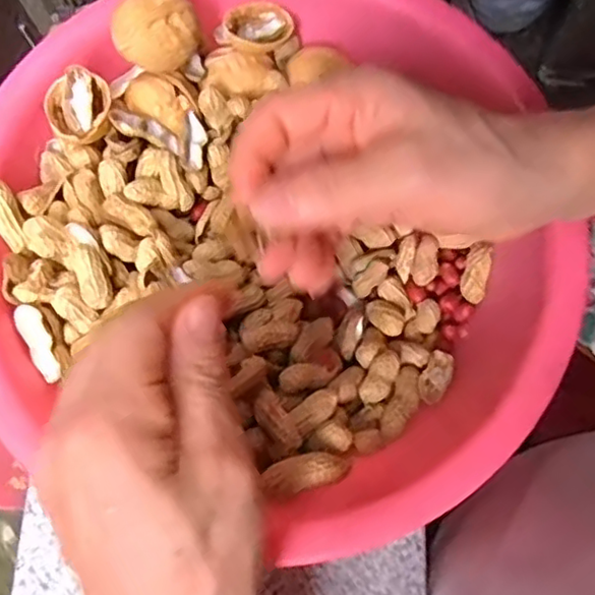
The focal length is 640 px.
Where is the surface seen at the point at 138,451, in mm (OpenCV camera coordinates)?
(-42, 40, 170)

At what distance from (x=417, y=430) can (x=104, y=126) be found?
194 millimetres

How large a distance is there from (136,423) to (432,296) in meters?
0.185

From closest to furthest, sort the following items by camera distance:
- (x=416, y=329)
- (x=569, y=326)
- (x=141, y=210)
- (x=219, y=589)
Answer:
(x=219, y=589) < (x=569, y=326) < (x=141, y=210) < (x=416, y=329)

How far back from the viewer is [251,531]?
182 mm

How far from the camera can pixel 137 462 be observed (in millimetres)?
169

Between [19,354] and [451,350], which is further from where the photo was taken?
[451,350]

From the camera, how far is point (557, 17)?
780mm

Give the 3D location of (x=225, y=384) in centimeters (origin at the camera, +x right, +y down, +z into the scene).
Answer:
(-2.2, 2.7, 19.7)

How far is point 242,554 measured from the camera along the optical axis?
0.590 ft

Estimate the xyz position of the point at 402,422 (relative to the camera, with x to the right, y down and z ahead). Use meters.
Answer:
(0.047, 0.056, 0.286)

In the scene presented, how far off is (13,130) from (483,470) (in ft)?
0.825

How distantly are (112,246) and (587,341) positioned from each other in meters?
1.240

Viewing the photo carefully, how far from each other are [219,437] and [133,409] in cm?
2.6

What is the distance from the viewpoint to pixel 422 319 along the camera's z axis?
0.317 meters

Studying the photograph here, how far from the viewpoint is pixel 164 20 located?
27.8 centimetres

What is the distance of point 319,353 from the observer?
30.1 centimetres

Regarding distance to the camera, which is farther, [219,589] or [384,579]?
[384,579]

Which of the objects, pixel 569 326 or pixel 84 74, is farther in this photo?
pixel 84 74

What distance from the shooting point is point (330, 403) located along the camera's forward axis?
0.930ft

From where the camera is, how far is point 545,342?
0.259 m

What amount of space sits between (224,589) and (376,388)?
136mm

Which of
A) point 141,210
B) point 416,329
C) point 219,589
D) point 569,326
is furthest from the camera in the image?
point 416,329
